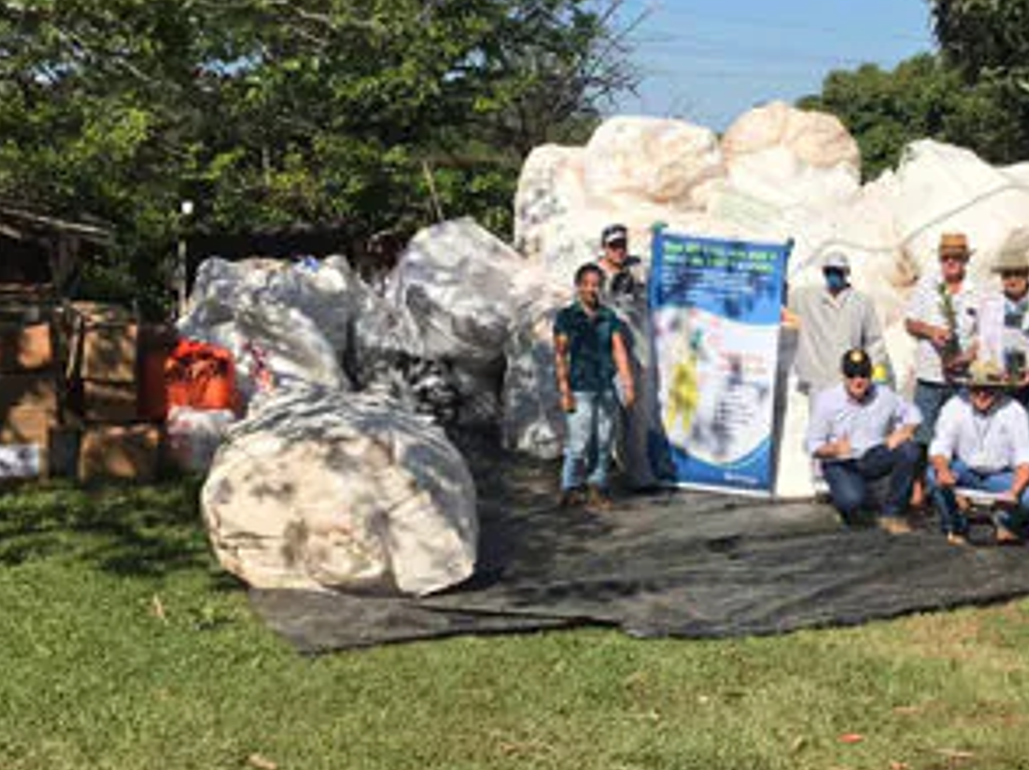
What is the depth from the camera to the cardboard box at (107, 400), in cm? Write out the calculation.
Opposite edges: (81, 401), (140, 401)
Real span across the view ~ 35.3 cm
Apparent span = 140 - 81 = 59 px
Focal length ~ 1420 px
Depth = focal length * real span / apparent span = 1420 * 35.3 / 59 = 849.6 cm
